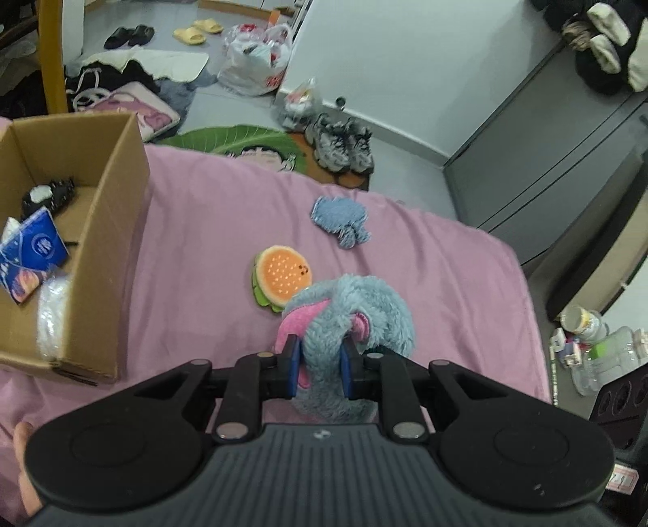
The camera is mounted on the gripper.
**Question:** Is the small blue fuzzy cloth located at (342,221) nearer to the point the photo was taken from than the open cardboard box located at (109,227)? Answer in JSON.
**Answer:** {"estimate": false}

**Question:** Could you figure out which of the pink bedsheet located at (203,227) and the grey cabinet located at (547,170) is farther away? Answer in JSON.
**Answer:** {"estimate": "grey cabinet"}

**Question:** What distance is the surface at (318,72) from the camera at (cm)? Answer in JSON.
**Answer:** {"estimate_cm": 102}

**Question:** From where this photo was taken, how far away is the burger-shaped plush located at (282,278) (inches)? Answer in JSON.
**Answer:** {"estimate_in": 10}

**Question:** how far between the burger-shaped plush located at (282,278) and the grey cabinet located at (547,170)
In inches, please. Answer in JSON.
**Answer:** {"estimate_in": 43}

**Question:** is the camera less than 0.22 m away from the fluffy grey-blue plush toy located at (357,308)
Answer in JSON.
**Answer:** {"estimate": true}

